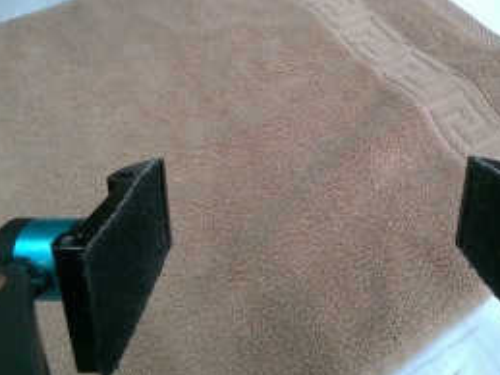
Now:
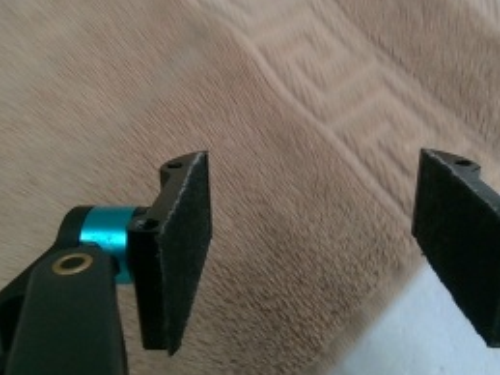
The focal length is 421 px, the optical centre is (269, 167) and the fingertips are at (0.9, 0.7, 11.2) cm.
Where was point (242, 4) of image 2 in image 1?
[415, 82]
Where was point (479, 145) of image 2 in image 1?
out of view
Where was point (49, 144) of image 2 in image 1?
[295, 153]
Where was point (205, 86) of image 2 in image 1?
[399, 129]
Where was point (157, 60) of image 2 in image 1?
[360, 110]
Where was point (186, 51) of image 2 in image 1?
[381, 106]
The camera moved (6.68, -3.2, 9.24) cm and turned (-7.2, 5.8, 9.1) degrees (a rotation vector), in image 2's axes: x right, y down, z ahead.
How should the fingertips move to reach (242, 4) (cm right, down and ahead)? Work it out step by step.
Match in image 1: (415, 82)
Lens distortion: small
Corrected for the turn = (415, 82) rotated by (7.2, -5.8, -9.1) degrees = (354, 9)
Disparity in x = 354 − 242 = 112 px
Pixels from centre = 354 − 269 = 85 px
Depth = (focal length × move right − pixels from centre × move ahead) / disparity = (421 × 6.68 − 85 × 9.24) / 112 = (2812.28 − 785.4) / 112 = 2026.88 / 112 = 18.1 cm
Right of the camera = (x − centre x) × depth / focal length = (242 − 269) × 18.1 / 421 = -1.2 cm
Down from the camera = (y − centre y) × depth / focal length = (4 − 167) × 18.1 / 421 = -7.0 cm
From the fingertips = (right, down, depth) − fingertips = (-1.2, -7.0, 18.1) − (0.9, 0.7, 11.2) = (-2.1, -7.7, 6.9) cm
Between the fingers? no
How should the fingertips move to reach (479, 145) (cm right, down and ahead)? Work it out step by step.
Match in image 1: out of view, so can't triangulate
Depth by eye ≈ 14.6 cm
Right of the camera = (x − centre x) × depth / focal length = (479 − 269) × 14.6 / 421 = 7.3 cm
Down from the camera = (y − centre y) × depth / focal length = (145 − 167) × 14.6 / 421 = -0.8 cm
From the fingertips = (right, down, depth) − fingertips = (7.3, -0.8, 14.6) − (0.9, 0.7, 11.2) = (6.4, -1.5, 3.4) cm
Between the fingers? no
